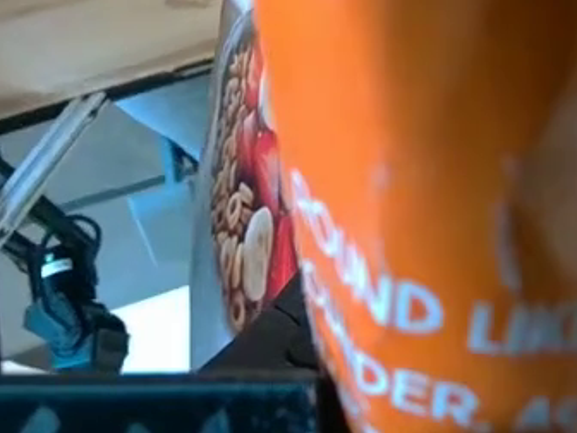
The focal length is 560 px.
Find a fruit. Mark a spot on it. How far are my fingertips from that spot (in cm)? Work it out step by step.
Where the fingertips would meet: pixel (358, 257), depth: about 11.0 cm
Fruit: pixel (258, 241), depth: about 13.2 cm
Ahead = object depth - fingertip depth = 13.2 - 11.0 = 2.2 cm
Right of the fingertips: about -2.2 cm
Down from the fingertips: about 0.0 cm
Straight-line distance = sqrt(ahead^2 + right^2 + down^2) = sqrt(2.2^2 + (-2.2)^2 + 0.0^2) = 3.1 cm
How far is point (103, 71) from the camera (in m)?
0.442
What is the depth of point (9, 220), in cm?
42.2
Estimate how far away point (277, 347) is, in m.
0.063
